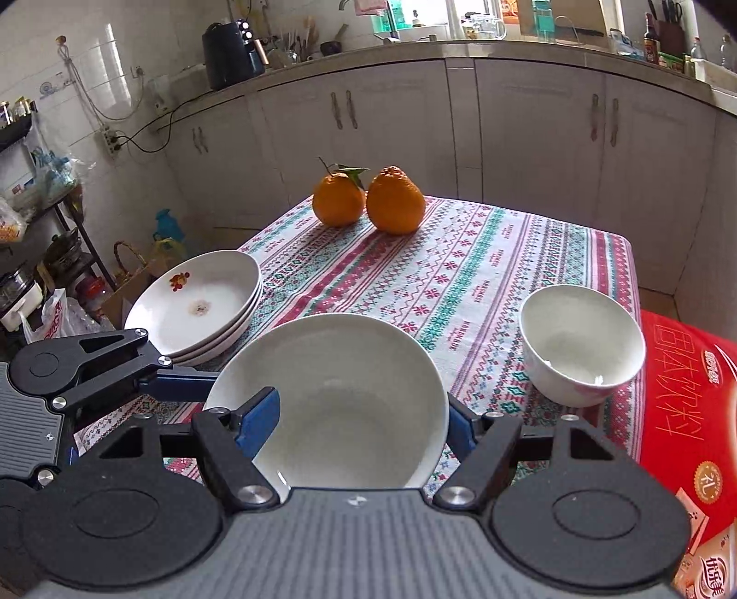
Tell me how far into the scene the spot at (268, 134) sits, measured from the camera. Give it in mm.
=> 1235
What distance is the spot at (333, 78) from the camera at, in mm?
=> 954
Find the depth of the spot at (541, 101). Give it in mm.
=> 714
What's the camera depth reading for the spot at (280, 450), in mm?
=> 151
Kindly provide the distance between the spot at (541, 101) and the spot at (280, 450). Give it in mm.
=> 1029
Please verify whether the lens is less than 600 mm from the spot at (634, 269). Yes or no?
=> yes
